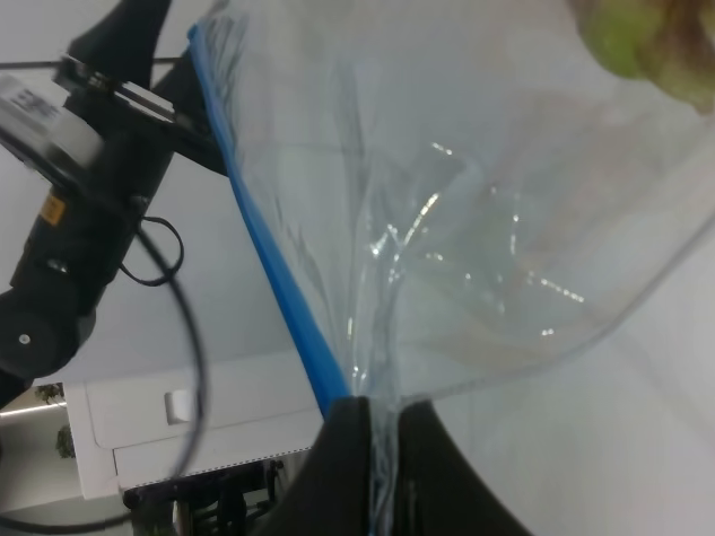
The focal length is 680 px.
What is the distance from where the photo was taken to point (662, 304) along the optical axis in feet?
0.801

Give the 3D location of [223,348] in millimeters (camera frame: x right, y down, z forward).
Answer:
(-202, 121, 1022)

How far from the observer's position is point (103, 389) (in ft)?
4.767

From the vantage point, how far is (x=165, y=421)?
153.3 centimetres

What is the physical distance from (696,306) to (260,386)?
123.7 centimetres

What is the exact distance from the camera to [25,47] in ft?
2.101

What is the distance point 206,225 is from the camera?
851mm

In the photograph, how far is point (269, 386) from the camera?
1411 millimetres

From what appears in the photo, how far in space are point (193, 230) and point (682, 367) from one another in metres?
0.694

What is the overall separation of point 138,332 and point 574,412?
0.758 m

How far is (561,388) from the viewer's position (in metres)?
0.307

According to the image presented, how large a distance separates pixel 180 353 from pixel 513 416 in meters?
0.733

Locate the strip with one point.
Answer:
[273,281]

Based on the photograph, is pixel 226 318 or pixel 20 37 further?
pixel 226 318

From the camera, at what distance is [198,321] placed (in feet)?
3.158

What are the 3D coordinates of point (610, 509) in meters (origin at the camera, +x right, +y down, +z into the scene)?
(0.107, 0.102, 0.290)

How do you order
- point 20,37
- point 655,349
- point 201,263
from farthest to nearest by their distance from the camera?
point 201,263
point 20,37
point 655,349

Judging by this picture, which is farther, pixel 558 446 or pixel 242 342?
pixel 242 342
